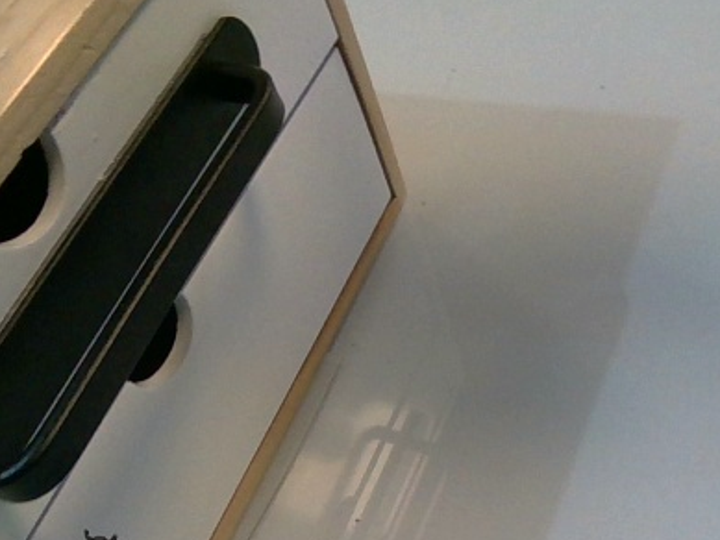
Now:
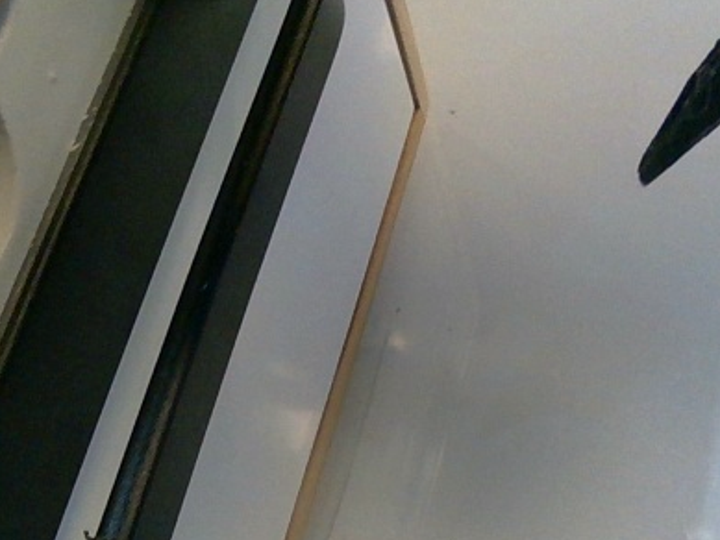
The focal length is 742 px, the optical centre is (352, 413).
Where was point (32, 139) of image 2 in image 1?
[76, 169]
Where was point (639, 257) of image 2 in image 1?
[541, 324]
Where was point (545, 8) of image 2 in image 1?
[509, 134]
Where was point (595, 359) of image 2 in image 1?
[493, 395]
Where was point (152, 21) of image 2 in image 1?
[162, 113]
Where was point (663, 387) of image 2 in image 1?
[539, 421]
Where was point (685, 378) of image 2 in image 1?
[557, 416]
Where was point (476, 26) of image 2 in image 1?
[456, 142]
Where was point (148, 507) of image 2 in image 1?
[99, 377]
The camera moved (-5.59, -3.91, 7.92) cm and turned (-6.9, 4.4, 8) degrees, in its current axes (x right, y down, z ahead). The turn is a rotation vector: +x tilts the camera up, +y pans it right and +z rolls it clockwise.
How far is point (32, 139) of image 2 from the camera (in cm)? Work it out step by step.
Same point in image 1: (76, 169)
Lens distortion: small
Without the rotation = (76, 169) rotated by (6.9, -4.4, -8) degrees = (-47, 104)
Disparity in x = -47 - 32 = -79 px
Pixels from centre = -47 - 352 = -399 px
Depth = (focal length · move right - pixels from centre · move ahead) / disparity = (742 · (-5.59) - (-399) · 7.92) / (-79) = (-4147.78 - (-3160.08)) / (-79) = -987.7 / (-79) = 12.5 cm
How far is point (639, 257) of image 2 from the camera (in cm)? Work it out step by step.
Same point in image 1: (541, 324)
Lens distortion: small
Without the rotation = (541, 324) rotated by (6.9, -4.4, -8) degrees = (465, 212)
Disparity in x = 465 - 639 = -174 px
Pixels from centre = 465 - 352 = 113 px
Depth = (focal length · move right - pixels from centre · move ahead) / disparity = (742 · (-5.59) - 113 · 7.92) / (-174) = (-4147.78 - 894.96) / (-174) = -5042.74 / (-174) = 29.0 cm
